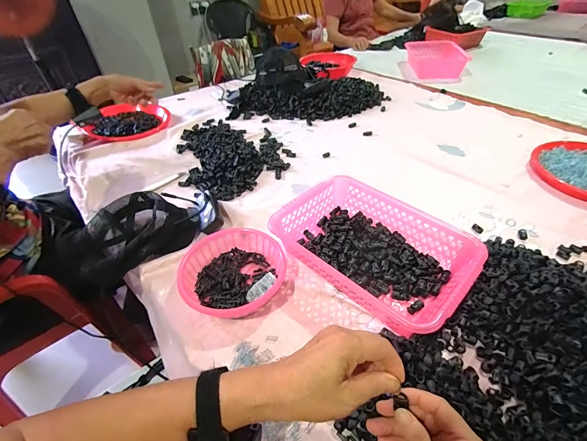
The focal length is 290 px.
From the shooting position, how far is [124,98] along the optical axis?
0.83 metres

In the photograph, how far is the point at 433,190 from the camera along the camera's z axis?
0.68 m

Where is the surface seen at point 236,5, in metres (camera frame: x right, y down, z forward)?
(-0.455, -1.715, 2.354)

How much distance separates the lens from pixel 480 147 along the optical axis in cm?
82.0

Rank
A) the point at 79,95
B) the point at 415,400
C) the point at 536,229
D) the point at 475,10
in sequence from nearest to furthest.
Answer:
1. the point at 415,400
2. the point at 536,229
3. the point at 79,95
4. the point at 475,10

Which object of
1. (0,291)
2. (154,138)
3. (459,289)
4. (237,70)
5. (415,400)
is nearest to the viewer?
(415,400)

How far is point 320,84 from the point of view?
1.04m

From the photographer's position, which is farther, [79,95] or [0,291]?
[79,95]

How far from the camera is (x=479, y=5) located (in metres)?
1.84

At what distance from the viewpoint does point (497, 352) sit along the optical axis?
409mm

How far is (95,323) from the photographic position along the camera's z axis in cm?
72.5

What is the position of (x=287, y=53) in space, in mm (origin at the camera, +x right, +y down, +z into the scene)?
(-23, -611, 1081)

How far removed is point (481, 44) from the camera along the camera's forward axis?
155.5 cm

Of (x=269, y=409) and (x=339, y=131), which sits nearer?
(x=269, y=409)

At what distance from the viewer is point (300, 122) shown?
970 millimetres

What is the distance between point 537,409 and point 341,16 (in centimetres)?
202.5

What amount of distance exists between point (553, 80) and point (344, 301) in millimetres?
1373

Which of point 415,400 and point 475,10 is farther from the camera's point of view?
point 475,10

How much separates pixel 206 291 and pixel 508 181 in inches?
28.65

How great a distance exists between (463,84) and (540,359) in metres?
1.18

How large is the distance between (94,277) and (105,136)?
1.782 ft

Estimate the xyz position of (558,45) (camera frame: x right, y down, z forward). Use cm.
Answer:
(135.8, -89.4, 151.3)

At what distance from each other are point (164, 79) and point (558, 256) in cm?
239.4
